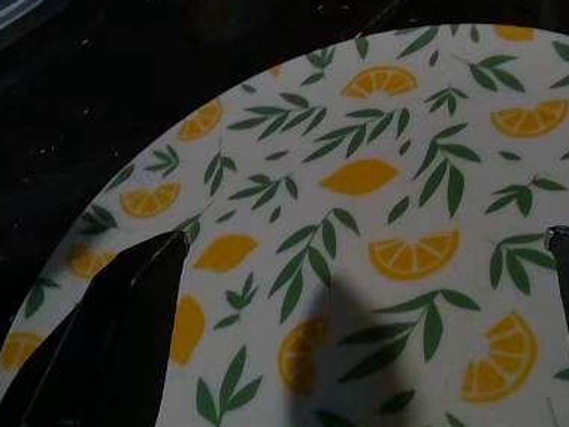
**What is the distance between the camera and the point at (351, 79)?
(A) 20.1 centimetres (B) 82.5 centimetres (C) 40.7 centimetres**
A

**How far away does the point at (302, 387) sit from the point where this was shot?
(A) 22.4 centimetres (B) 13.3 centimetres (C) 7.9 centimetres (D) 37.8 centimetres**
B

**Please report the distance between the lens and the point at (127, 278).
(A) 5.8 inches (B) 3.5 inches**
B

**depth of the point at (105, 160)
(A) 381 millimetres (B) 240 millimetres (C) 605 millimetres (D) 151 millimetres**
B

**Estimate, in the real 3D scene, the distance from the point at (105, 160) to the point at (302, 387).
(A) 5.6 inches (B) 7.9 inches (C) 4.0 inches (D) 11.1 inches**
A

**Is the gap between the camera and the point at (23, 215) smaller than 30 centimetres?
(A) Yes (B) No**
A

